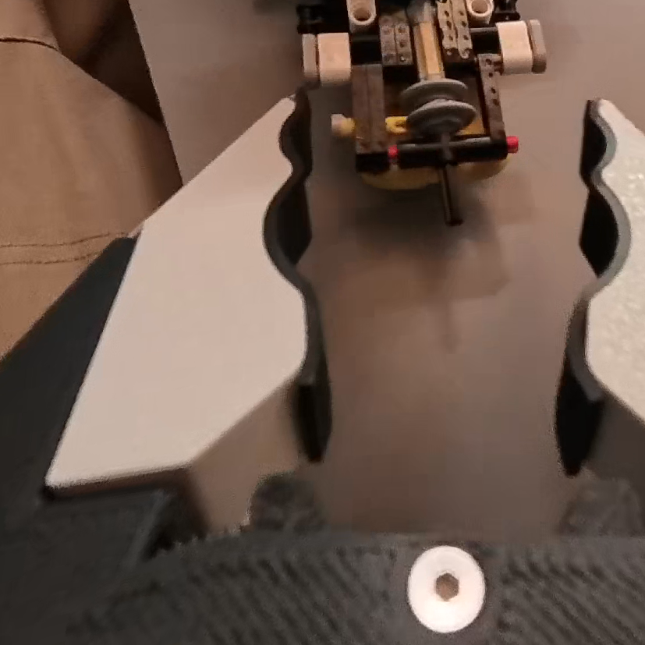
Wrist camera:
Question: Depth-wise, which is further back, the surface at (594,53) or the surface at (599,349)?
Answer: It would be the surface at (594,53).

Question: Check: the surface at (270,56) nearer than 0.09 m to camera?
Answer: No

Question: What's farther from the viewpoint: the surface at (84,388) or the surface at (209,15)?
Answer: The surface at (209,15) is further.

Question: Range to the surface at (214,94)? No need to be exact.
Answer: The camera is 0.20 m from the surface at (214,94).

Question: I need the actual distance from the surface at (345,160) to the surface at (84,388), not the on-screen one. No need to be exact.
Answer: The distance is about 0.12 m.

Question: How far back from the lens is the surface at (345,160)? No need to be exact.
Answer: The camera is 0.19 m from the surface at (345,160).

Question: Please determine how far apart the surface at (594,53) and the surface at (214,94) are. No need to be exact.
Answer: About 0.13 m apart.

